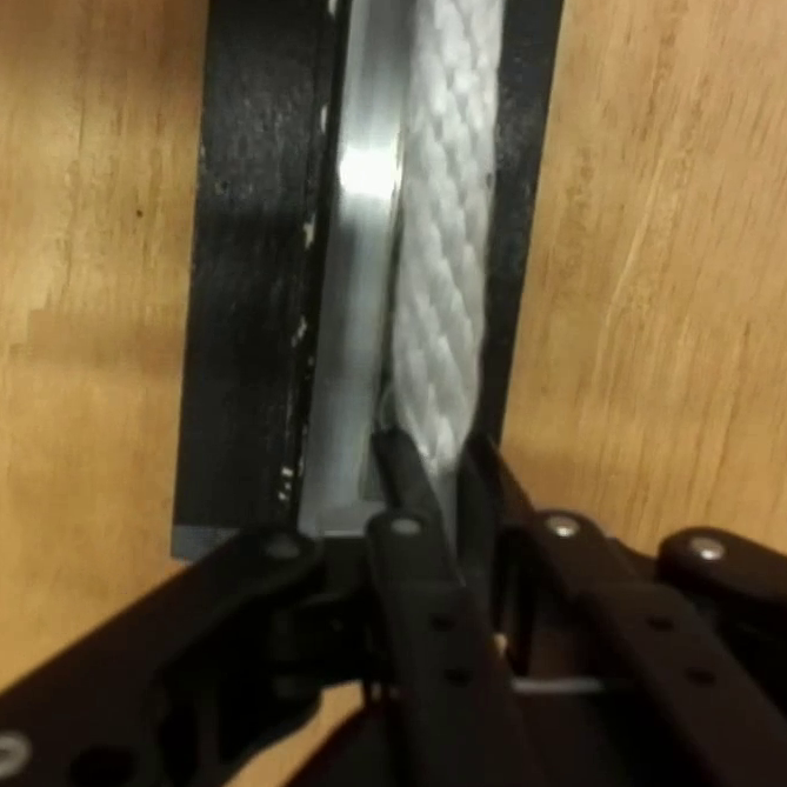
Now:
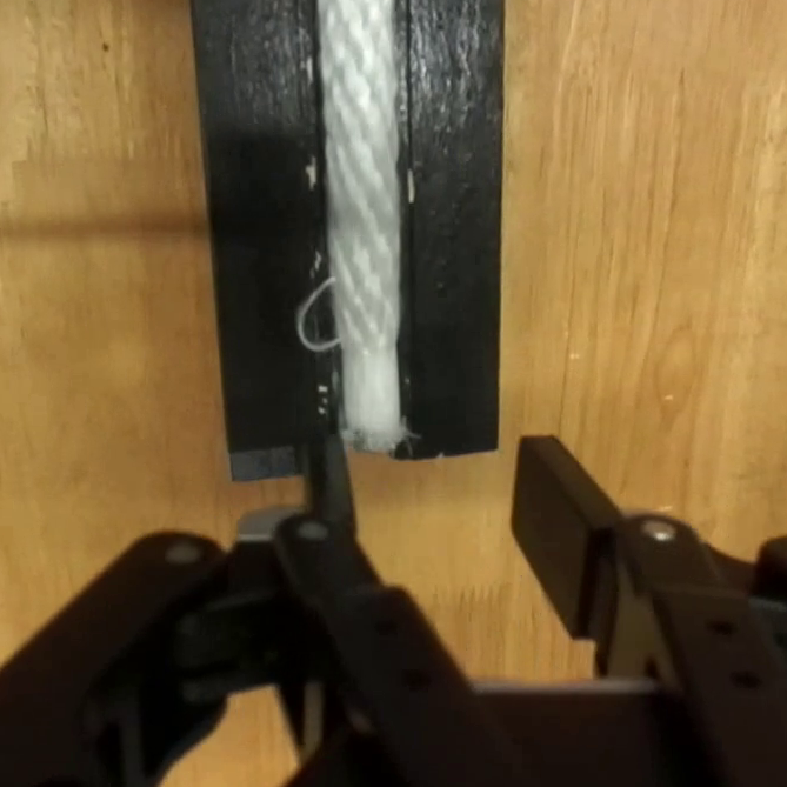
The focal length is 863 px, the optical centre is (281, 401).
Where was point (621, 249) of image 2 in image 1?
[657, 498]
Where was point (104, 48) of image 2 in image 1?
[137, 214]
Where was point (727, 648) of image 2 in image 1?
on the gripper
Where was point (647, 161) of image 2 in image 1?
[697, 410]
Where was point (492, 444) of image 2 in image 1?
hidden
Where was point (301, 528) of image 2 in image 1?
on the gripper
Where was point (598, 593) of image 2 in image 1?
on the gripper
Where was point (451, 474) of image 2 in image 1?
hidden
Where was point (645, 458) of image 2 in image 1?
hidden
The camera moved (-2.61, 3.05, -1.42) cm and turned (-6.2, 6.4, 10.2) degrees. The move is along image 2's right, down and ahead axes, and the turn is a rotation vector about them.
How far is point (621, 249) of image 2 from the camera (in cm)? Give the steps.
Same point in image 1: (657, 498)
Lens distortion: small
Corrected for the turn = (657, 498) rotated by (6.2, -6.4, -10.2) degrees = (549, 346)
Disparity in y = 346 - 249 = 97 px
Pixels from centre = 346 - 401 = -55 px
Depth = (focal length * move down - pixels from centre * move ahead) / disparity = (863 * 3.05 - (-55) * (-1.42)) / 97 = (2632.15 - 78.1) / 97 = 2554.05 / 97 = 26.3 cm
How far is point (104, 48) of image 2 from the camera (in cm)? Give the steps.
Same point in image 1: (137, 214)
Lens distortion: small
Corrected for the turn = (137, 214) rotated by (6.2, -6.4, -10.2) degrees = (-11, 147)
Disparity in x = -11 - 104 = -115 px
Pixels from centre = -11 - 281 = -292 px
Depth = (focal length * move right - pixels from centre * move ahead) / disparity = (863 * (-2.61) - (-292) * (-1.42)) / (-115) = (-2252.43 - 414.64) / (-115) = -2667.07 / (-115) = 23.2 cm
